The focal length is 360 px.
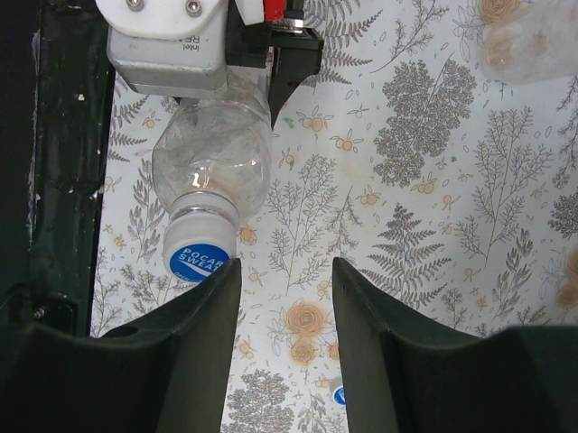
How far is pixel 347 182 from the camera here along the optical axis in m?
0.36

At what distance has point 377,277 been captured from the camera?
1.273ft

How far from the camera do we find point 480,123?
1.145ft

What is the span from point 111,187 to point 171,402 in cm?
34.0

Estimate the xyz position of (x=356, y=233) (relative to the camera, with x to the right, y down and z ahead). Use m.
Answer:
(0.071, 0.013, 0.375)

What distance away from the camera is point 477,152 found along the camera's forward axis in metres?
0.36

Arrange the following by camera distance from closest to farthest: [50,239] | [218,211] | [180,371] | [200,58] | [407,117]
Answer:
[180,371]
[200,58]
[218,211]
[407,117]
[50,239]

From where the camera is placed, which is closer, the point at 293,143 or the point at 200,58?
the point at 200,58

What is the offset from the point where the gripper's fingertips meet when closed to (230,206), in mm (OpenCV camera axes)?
(-25, -26, 10)

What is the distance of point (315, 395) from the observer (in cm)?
42.5

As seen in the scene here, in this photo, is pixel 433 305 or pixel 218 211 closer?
pixel 218 211

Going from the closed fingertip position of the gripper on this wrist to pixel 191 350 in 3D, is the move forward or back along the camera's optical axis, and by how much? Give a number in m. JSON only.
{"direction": "back", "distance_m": 0.074}

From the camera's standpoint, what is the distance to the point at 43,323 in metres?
0.39

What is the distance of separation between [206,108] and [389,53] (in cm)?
22.2

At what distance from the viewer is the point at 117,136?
34.5 cm

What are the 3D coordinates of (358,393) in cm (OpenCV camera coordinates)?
(1.8, 4.5, 9.2)

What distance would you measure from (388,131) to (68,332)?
0.41 metres

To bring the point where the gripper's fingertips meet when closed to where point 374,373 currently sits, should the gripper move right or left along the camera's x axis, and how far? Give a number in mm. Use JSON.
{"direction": "right", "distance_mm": 19}

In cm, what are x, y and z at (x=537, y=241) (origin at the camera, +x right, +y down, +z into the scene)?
(27.0, 2.3, 38.1)

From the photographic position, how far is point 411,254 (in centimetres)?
38.2

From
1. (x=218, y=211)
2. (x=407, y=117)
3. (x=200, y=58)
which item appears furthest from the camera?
(x=407, y=117)

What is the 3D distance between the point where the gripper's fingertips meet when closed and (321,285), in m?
0.25

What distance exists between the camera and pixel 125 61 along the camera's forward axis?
125mm

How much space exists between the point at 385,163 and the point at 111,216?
0.935ft

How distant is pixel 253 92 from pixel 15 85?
0.27 m

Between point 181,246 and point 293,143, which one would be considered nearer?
point 181,246

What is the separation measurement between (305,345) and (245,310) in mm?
81
